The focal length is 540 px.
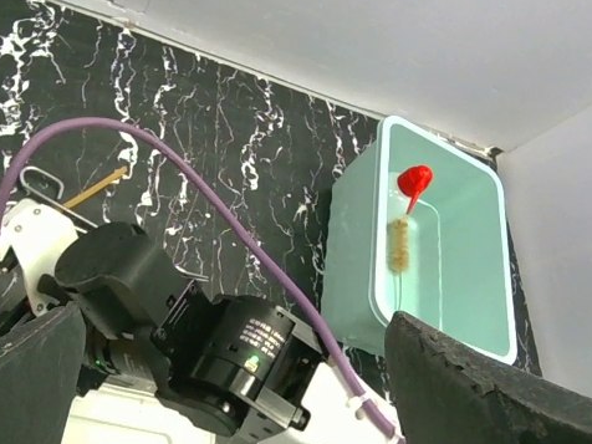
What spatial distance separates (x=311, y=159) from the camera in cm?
81.2

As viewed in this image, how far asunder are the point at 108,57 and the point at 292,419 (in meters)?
0.557

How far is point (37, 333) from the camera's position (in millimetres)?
114

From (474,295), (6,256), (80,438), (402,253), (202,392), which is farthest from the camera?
(402,253)

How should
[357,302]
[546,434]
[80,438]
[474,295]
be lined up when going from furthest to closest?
1. [474,295]
2. [357,302]
3. [80,438]
4. [546,434]

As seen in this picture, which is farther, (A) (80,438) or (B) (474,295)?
(B) (474,295)

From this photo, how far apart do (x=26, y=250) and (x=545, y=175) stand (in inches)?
36.50

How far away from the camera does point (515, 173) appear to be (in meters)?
1.081

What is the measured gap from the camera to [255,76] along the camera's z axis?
0.819 m

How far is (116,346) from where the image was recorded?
0.327 m

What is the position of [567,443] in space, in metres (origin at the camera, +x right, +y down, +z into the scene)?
(0.034, 0.028, 0.070)

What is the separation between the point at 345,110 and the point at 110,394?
0.589 meters

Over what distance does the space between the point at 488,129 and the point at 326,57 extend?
14.87 inches

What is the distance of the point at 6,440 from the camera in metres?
0.094

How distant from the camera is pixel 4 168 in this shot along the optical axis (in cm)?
55.0

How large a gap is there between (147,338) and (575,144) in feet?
3.023

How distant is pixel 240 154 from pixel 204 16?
0.200m

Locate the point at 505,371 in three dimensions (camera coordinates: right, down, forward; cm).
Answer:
(3.8, 2.8, 10.2)

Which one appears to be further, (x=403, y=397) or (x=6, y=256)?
(x=6, y=256)

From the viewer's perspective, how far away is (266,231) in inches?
27.98

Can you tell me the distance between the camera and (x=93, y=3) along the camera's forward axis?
0.701m

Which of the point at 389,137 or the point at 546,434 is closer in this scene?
the point at 546,434

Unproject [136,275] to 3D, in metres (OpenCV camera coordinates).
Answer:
(-0.088, 0.029, 0.289)
